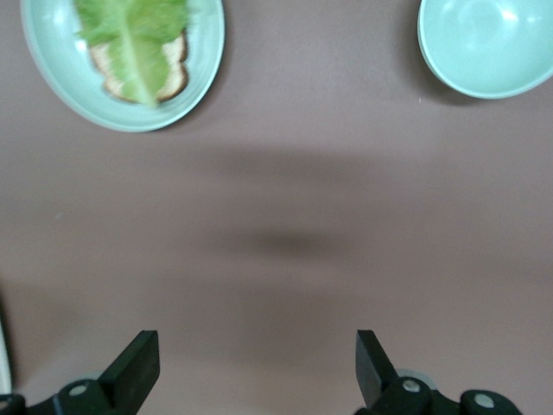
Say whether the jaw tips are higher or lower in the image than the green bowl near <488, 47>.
The jaw tips are lower in the image.

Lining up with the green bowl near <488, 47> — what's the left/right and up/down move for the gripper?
21.3 centimetres right and 20.6 centimetres up to line up with the green bowl near <488, 47>.

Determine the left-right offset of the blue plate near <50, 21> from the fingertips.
Should be 22.5 centimetres left.

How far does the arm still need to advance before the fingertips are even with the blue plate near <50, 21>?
Close to 19.8 centimetres.

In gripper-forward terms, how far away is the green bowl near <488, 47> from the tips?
The green bowl near <488, 47>: 17.7 centimetres.

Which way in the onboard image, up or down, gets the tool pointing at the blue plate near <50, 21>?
Up, as the camera sees it.

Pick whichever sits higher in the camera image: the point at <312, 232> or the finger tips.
The point at <312, 232> is higher in the camera image.

